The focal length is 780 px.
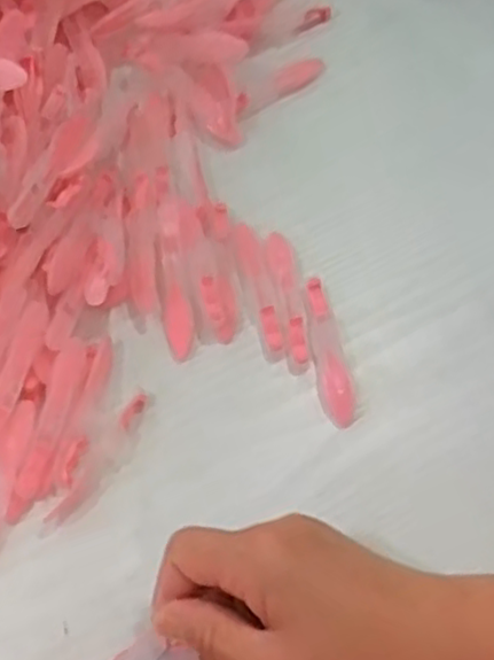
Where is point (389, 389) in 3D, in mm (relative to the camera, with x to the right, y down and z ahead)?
(69, 31, 396)

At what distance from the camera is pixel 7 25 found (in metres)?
0.426

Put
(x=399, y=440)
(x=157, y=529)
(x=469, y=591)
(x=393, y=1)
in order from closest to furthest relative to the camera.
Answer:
(x=469, y=591) < (x=157, y=529) < (x=399, y=440) < (x=393, y=1)

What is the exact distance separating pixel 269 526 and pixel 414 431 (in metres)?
0.121

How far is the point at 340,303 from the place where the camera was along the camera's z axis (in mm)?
418

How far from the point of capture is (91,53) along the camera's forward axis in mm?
458

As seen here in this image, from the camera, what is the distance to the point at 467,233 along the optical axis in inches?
17.55

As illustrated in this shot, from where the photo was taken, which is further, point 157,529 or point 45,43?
point 45,43

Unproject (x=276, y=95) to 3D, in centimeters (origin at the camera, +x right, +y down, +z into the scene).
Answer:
(1.5, -13.0, 47.4)

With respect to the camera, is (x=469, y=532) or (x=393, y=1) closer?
(x=469, y=532)

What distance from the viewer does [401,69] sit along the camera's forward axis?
0.494 metres

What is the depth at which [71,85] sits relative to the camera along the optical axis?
43.5 cm

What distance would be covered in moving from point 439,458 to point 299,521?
110 mm

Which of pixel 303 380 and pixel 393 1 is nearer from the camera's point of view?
pixel 303 380

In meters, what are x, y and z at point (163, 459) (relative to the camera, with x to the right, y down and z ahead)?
(-0.040, 0.063, 0.371)

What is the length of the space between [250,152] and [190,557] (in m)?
0.244

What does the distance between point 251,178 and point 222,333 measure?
0.310ft

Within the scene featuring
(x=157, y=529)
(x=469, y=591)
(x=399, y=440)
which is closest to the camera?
(x=469, y=591)

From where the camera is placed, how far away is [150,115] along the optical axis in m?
0.451

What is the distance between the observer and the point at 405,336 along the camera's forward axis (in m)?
0.409

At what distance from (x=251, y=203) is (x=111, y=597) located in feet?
0.725

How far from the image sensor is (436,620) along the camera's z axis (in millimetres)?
271

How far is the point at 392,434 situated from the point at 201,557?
0.439 ft
